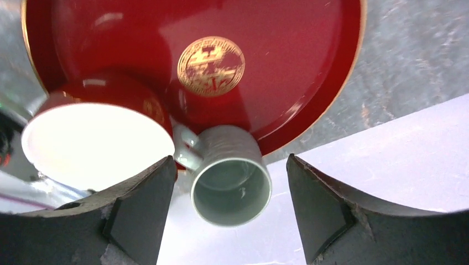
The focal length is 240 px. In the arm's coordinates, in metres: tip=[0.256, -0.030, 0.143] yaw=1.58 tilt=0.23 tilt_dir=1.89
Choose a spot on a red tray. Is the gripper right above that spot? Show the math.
Red tray: at (245, 62)
Spot straight below the gripper: (202, 53)
Offset right in the image ≈ 0.046 m
Offset up in the image ≈ -0.015 m
Image right, in the arm's axes = (cos(yaw), sin(yaw)) = (cos(1.58), sin(1.58)) = (-0.009, 1.000)
Image up, in the arm's axes = (-sin(yaw), cos(yaw)) = (-1.000, -0.009)
Move = offset right * image right + offset up * image up = 0.046 * (-0.009, 1.000) + (-0.015) * (-1.000, -0.009) = (0.015, 0.046) m
New position = tip + move = (0.256, -0.030) + (0.015, 0.046) = (0.271, 0.016) m
Length of the move = sqrt(0.015^2 + 0.046^2) = 0.048 m
Lined up (within 0.02 m)? 0.048 >= 0.02, so no
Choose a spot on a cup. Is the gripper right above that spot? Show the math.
Cup: at (97, 133)
Spot straight below the gripper: (202, 53)
Offset right in the image ≈ -0.093 m
Offset up in the image ≈ -0.013 m
Image right, in the arm's axes = (cos(yaw), sin(yaw)) = (cos(1.58), sin(1.58)) = (-0.009, 1.000)
Image up, in the arm's axes = (-sin(yaw), cos(yaw)) = (-1.000, -0.009)
Move = offset right * image right + offset up * image up = -0.093 * (-0.009, 1.000) + (-0.013) * (-1.000, -0.009) = (0.014, -0.093) m
New position = tip + move = (0.256, -0.030) + (0.014, -0.093) = (0.270, -0.123) m
Length of the move = sqrt(0.014^2 + (-0.093)^2) = 0.094 m
Lined up (within 0.02 m)? 0.094 >= 0.02, so no
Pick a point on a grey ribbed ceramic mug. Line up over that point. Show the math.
Grey ribbed ceramic mug: at (219, 154)
Spot straight below the gripper: (202, 53)
Offset right in the image ≈ 0.002 m
Offset up in the image ≈ -0.080 m
Image right, in the arm's axes = (cos(yaw), sin(yaw)) = (cos(1.58), sin(1.58)) = (-0.009, 1.000)
Image up, in the arm's axes = (-sin(yaw), cos(yaw)) = (-1.000, -0.009)
Move = offset right * image right + offset up * image up = 0.002 * (-0.009, 1.000) + (-0.080) * (-1.000, -0.009) = (0.080, 0.003) m
New position = tip + move = (0.256, -0.030) + (0.080, 0.003) = (0.336, -0.027) m
Length of the move = sqrt(0.080^2 + 0.003^2) = 0.080 m
Lined up before the move (within 0.02 m)? 0.080 >= 0.02, so no
